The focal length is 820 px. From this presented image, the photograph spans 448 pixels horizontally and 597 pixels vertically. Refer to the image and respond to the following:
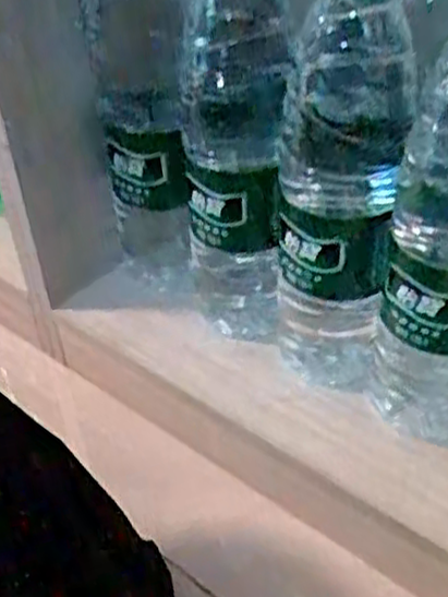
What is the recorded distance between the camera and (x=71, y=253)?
784 millimetres

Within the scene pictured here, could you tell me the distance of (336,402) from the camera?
25.12 inches

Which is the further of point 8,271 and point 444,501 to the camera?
point 8,271

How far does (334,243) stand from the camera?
565 mm

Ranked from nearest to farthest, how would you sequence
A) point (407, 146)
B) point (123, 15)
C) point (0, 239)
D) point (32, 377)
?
point (407, 146) → point (123, 15) → point (32, 377) → point (0, 239)

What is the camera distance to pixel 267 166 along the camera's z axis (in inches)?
23.34

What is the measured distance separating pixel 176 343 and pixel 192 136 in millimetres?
173

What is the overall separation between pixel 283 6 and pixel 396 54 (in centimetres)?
7.8

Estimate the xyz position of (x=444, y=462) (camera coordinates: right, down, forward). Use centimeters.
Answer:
(16.1, 11.9, 59.1)

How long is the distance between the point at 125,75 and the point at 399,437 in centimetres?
39.2

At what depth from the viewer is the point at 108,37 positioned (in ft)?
2.23

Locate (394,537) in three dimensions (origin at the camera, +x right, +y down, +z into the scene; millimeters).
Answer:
(127, 178, 596)

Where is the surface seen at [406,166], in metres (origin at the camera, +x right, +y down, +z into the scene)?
(0.114, -0.082, 0.529)

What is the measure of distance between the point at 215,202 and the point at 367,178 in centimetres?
11.9

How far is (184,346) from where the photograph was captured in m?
0.68

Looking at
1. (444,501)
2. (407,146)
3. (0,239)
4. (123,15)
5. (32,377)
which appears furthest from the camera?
(0,239)

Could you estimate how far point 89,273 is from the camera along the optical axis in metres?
0.77

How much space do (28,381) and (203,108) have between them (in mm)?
358

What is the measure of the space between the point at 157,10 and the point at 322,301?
267mm

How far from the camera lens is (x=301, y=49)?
0.54 meters

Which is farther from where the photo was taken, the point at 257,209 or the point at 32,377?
the point at 32,377

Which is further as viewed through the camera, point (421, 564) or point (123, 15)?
point (123, 15)

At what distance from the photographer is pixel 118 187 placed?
0.67 meters
